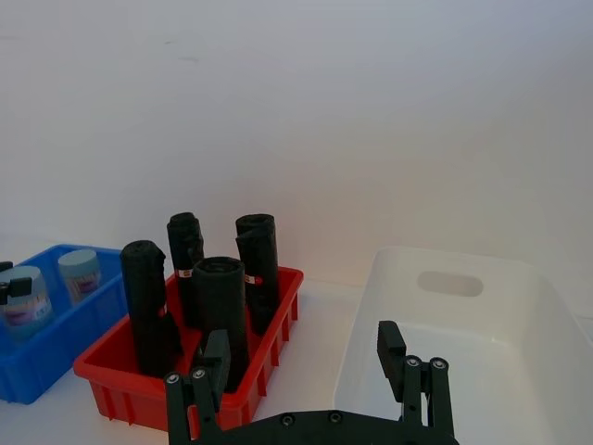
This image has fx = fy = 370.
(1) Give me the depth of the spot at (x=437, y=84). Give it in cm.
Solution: Estimated at 46.3 centimeters.
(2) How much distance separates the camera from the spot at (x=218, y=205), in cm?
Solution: That's 63.1 centimeters.
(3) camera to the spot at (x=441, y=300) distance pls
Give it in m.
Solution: The spot at (x=441, y=300) sits about 0.482 meters away.
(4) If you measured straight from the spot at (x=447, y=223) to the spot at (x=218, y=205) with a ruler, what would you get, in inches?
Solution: Somewhere around 14.5 inches.
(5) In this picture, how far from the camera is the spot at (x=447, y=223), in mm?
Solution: I'd say 528 millimeters.
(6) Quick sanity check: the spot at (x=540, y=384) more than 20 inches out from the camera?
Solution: No
